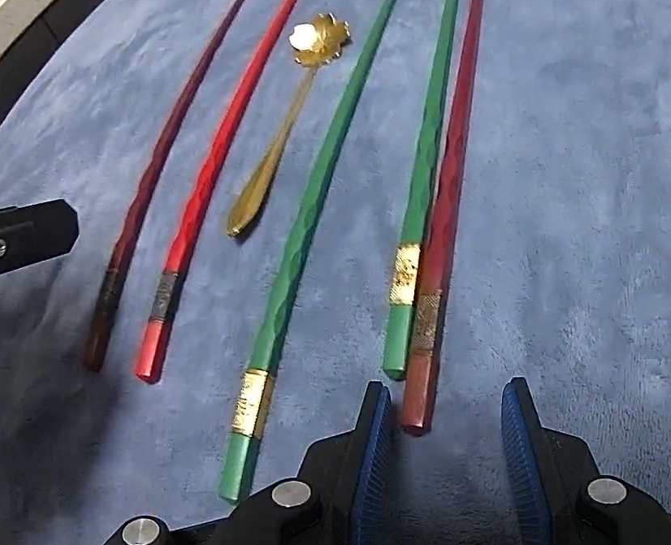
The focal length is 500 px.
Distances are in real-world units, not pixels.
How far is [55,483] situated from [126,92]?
213mm

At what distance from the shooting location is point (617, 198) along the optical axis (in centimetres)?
13.9

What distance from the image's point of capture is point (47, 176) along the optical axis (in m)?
0.257

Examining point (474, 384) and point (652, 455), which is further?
point (474, 384)

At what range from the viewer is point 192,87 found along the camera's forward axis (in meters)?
0.240

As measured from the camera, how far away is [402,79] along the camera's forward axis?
0.640 feet

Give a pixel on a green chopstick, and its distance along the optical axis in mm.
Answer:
[430, 151], 168 mm

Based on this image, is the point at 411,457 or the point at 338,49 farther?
the point at 338,49

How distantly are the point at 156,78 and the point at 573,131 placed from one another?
0.737 ft

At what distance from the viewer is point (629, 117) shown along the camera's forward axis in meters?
0.152

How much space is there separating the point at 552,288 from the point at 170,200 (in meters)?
0.153

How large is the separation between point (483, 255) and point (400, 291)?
0.089 feet

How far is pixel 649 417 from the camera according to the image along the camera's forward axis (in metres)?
0.107

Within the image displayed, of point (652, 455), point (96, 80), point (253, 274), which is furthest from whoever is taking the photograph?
point (96, 80)

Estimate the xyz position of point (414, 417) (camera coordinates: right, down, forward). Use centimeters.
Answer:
(2.0, 3.8, 12.7)

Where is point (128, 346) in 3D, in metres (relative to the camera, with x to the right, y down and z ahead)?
(-0.078, 0.027, 0.175)

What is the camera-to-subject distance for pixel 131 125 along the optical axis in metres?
0.246

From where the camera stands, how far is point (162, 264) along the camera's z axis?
188mm
